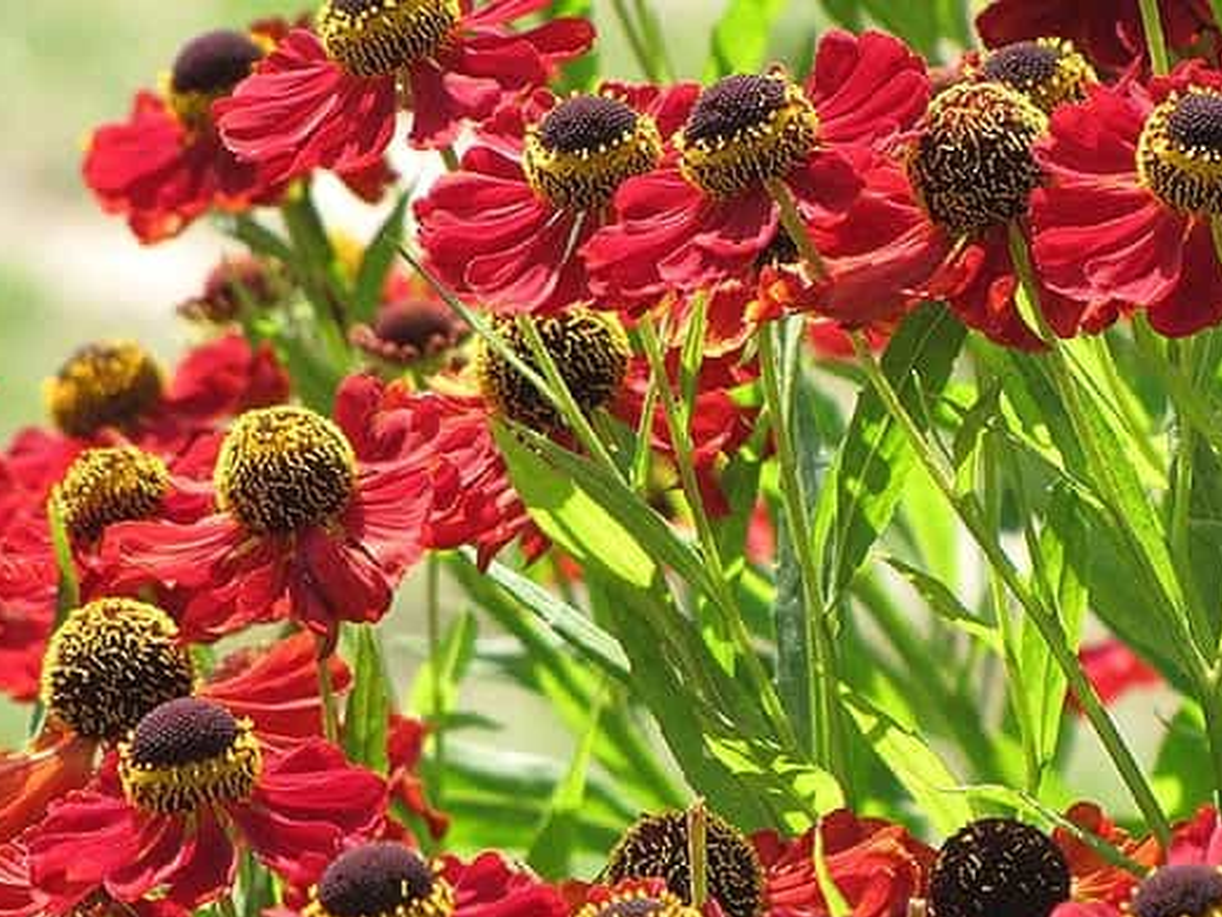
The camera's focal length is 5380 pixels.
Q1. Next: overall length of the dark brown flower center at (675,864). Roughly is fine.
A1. 2 cm

